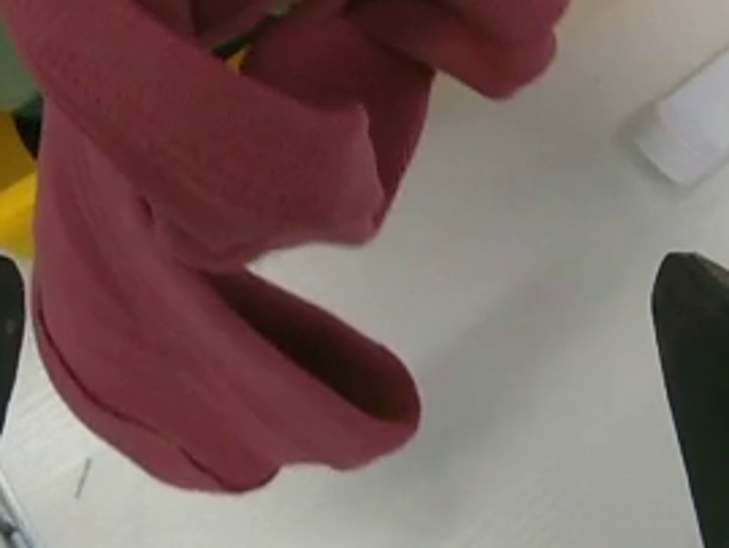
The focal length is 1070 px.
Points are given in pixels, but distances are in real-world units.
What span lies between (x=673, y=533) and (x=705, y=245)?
0.10 meters

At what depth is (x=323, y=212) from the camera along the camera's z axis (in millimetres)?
170

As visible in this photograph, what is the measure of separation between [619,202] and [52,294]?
24.4 centimetres

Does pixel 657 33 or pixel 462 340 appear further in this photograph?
pixel 657 33

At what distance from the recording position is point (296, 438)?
0.22 m

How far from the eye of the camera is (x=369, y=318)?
399 mm

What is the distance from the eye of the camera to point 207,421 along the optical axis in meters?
0.23

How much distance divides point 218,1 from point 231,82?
0.68 inches

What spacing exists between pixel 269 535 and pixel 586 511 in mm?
108

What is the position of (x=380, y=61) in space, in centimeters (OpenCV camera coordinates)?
(0.3, -4.0, 19.8)

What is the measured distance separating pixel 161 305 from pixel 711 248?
0.846ft

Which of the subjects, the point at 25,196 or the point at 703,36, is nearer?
the point at 25,196

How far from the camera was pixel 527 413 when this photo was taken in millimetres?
382

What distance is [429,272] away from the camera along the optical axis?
40.3 cm

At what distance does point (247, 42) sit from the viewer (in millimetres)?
185

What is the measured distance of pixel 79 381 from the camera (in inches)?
9.23

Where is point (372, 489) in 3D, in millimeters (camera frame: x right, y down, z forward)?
(3, 74, 380)

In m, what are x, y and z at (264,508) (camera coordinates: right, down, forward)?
(-0.035, 0.080, 0.382)

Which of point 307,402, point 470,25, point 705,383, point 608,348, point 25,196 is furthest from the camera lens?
point 608,348

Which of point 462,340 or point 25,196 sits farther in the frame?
point 462,340

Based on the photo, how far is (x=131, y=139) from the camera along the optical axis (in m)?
0.15

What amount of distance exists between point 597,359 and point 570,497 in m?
0.05

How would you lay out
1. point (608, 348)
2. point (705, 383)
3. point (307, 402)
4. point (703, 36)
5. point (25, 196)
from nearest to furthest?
point (705, 383), point (307, 402), point (25, 196), point (608, 348), point (703, 36)
